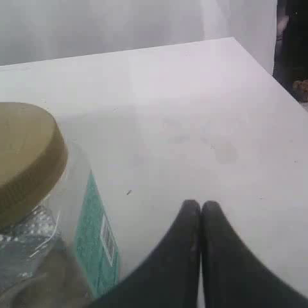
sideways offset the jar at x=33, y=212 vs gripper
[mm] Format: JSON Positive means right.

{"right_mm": -81}

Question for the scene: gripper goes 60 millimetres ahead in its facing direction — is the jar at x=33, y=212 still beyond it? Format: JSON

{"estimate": false}

